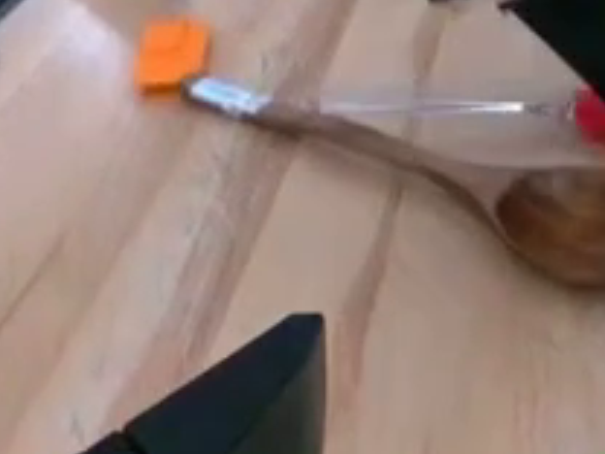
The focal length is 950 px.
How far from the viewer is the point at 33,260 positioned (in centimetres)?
34.1

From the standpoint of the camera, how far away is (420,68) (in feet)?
1.381

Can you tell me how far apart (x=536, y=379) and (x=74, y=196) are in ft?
0.626

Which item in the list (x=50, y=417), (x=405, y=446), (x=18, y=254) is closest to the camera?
(x=405, y=446)

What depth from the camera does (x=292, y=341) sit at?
0.097 meters

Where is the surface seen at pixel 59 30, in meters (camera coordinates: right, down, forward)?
(-0.119, -0.098, 0.484)

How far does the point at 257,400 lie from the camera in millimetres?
82

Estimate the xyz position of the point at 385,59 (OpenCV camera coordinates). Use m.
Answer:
(0.039, -0.077, 0.429)

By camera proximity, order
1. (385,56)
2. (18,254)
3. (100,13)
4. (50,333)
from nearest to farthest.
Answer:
(50,333) → (18,254) → (385,56) → (100,13)

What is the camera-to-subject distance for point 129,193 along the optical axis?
1.204 feet

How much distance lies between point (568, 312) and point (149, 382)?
129 millimetres

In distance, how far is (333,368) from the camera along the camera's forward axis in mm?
284

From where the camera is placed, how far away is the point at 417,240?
1.070ft

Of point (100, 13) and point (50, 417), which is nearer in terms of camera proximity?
point (50, 417)

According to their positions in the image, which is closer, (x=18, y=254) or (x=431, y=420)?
(x=431, y=420)

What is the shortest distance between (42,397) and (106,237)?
7.4cm

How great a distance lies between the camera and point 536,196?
315 millimetres

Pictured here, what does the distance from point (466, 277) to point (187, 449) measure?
24.4 cm

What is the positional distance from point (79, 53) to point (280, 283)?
20.2cm

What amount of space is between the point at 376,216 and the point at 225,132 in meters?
0.087

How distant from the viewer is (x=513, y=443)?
9.98 inches

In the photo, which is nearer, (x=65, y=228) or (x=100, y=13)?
(x=65, y=228)

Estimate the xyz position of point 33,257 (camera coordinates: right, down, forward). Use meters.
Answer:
(-0.092, 0.010, 0.342)
